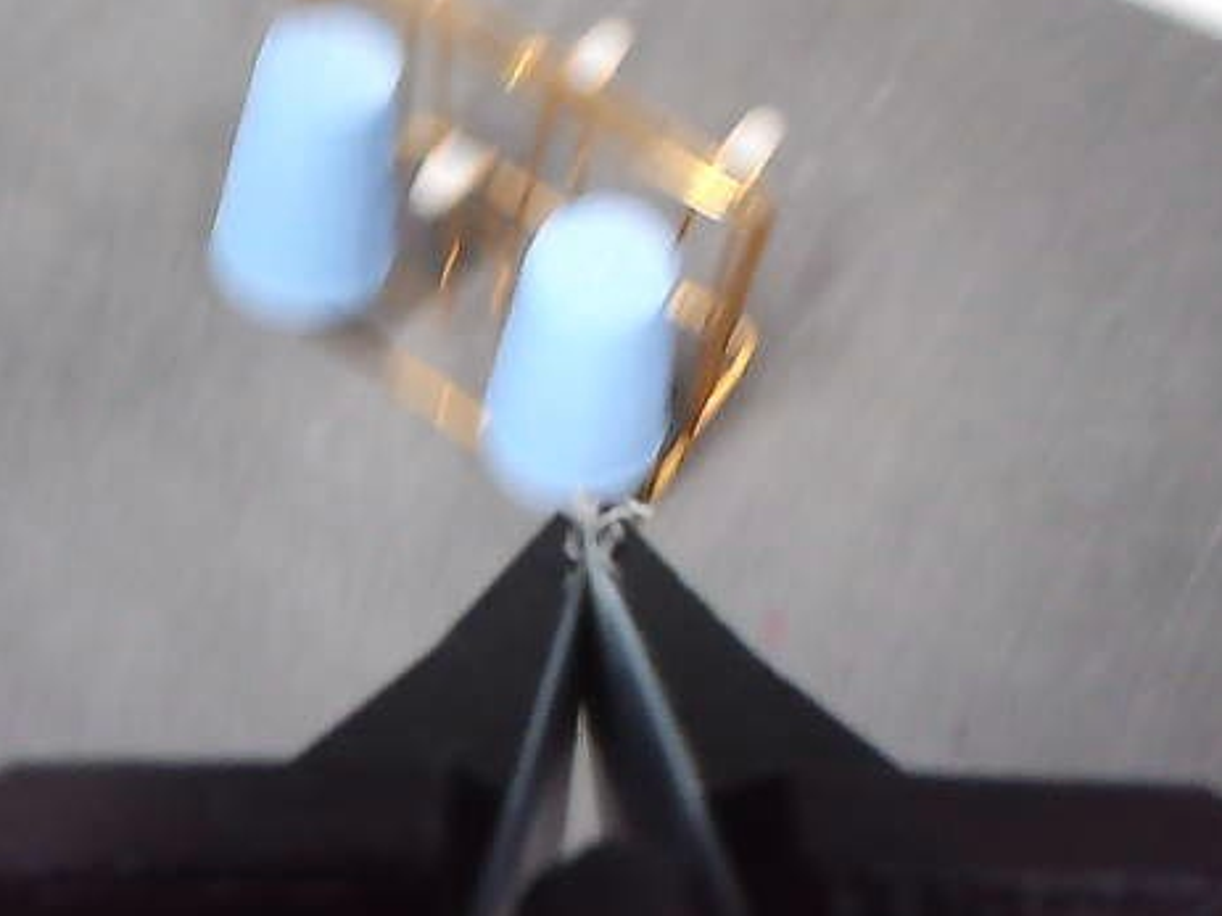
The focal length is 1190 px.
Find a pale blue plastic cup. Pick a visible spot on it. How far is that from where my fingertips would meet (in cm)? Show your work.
Where the fingertips would meet: at (608, 595), depth ≈ 12.3 cm
Pale blue plastic cup: at (304, 223), depth ≈ 48.5 cm
Forward = object depth - fingertip depth = 48.5 - 12.3 = 36.2 cm
Right of the fingertips ≈ -12.1 cm
Down from the fingertips ≈ -6.5 cm
Distance = √(forward² + right² + down²) = √(36.2² + (-12.1)² + (-6.5)²) = 38.7 cm
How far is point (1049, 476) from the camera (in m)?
0.584
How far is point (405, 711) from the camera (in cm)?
8.6
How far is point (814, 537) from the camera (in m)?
0.552
